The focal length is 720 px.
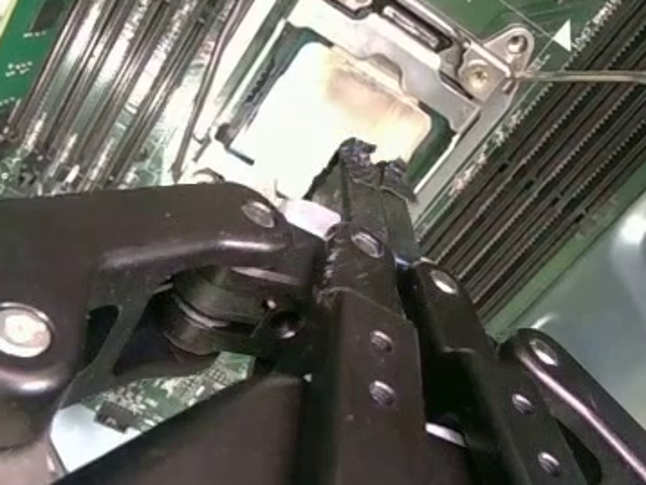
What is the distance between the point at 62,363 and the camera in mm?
69

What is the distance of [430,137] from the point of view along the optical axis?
0.669 feet

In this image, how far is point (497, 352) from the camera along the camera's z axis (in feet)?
0.366

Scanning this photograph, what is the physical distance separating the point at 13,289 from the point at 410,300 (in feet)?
0.222

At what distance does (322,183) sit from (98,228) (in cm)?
8.2

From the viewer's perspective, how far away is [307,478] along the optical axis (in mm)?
69

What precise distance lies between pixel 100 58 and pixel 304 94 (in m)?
0.057

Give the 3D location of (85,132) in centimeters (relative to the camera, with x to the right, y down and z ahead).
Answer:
(-6.8, -3.2, 20.5)

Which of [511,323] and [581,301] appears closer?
[581,301]

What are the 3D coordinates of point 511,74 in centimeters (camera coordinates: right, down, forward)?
(5.1, -4.6, 19.6)

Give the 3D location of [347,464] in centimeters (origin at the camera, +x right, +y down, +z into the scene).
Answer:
(0.2, 2.1, 6.9)

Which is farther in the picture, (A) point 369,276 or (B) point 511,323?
(B) point 511,323

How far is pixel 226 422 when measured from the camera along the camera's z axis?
76 mm

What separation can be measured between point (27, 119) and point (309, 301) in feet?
0.429

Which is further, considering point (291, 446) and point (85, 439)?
point (85, 439)

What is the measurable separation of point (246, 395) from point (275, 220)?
0.039 m

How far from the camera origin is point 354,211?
0.136 m

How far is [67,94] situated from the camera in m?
0.198

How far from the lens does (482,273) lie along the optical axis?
0.759 feet

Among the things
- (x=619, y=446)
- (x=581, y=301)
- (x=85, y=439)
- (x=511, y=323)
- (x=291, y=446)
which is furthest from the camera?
(x=85, y=439)

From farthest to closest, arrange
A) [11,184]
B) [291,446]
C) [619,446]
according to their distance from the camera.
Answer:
[11,184]
[619,446]
[291,446]

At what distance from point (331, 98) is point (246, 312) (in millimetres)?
99

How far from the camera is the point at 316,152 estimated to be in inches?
7.99
